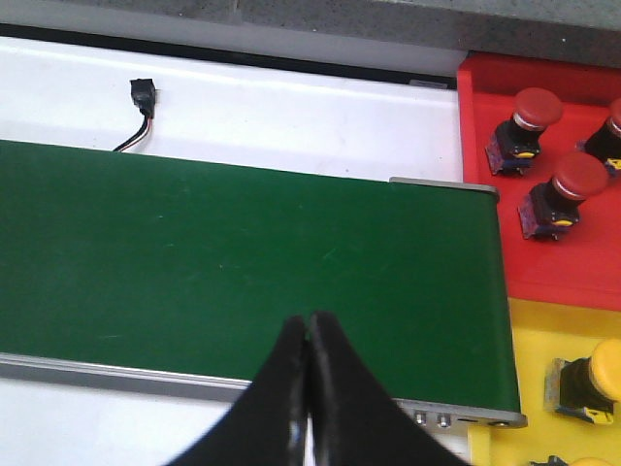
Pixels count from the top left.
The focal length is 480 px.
Query: As a diptych made by cutting this image in two, which panel omits the part of the red tray at column 574, row 269, left or right? Answer in JSON.
Result: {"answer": "left"}
Query: If the gripper must move toward the yellow button at column 604, row 364, should it shift left or right in this view? Answer in JSON.
Result: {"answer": "right"}
Query: If I tell the robot to shift its gripper rightward in the camera frame, will that help it reach the red button at column 538, row 106? Answer in JSON.
Result: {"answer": "yes"}
